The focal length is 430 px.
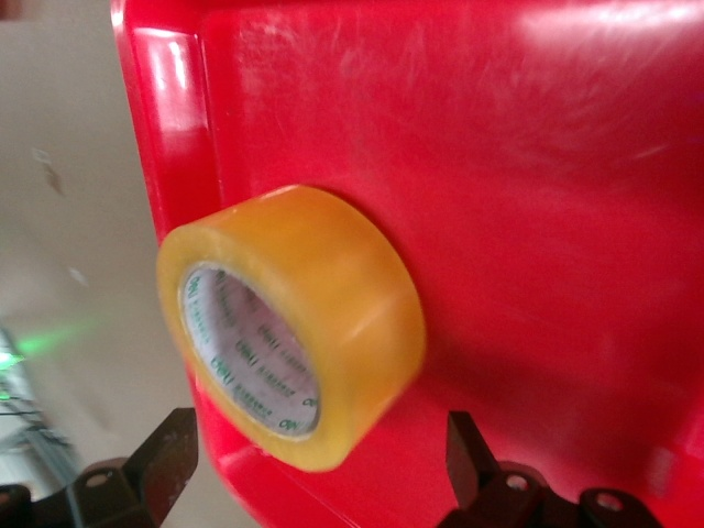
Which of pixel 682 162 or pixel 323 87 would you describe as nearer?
pixel 682 162

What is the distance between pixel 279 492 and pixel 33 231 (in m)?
0.448

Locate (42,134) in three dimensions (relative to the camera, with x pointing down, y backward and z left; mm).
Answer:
(-117, -377, 280)

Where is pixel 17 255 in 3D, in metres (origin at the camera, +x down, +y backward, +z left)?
(-0.015, -0.620, 0.497)

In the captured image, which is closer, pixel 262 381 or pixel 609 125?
pixel 609 125

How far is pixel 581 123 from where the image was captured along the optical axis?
11.4 centimetres

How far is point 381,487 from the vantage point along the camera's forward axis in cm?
23.9

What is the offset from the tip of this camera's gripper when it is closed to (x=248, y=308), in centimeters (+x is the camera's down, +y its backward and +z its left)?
(-3.8, -5.3, 4.3)

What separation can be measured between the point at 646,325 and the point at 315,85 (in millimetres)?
140

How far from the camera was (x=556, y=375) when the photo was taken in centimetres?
14.6

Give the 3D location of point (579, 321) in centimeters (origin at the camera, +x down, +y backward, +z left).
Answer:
(1.8, -13.4, -7.1)

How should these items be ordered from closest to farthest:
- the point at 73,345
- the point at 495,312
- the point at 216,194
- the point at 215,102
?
the point at 495,312 < the point at 215,102 < the point at 216,194 < the point at 73,345

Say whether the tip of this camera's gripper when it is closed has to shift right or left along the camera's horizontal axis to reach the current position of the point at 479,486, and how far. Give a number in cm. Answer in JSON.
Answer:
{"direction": "right", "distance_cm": 4.4}

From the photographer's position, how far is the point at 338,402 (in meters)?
0.150

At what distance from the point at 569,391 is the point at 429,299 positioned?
0.191ft

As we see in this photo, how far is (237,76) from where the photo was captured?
0.192 metres

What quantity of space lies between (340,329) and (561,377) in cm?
7.8

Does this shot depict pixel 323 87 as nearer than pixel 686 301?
No

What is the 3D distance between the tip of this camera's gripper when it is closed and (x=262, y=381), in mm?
58

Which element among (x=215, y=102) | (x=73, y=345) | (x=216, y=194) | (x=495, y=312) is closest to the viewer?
(x=495, y=312)

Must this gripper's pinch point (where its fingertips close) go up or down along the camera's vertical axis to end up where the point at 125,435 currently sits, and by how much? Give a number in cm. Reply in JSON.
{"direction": "down", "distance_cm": 17.8}

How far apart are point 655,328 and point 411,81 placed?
0.105 m

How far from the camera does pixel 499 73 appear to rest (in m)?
0.122

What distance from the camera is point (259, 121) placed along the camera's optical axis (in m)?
0.194

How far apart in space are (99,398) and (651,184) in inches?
27.94

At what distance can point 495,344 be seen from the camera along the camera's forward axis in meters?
0.157

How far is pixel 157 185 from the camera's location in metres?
0.214
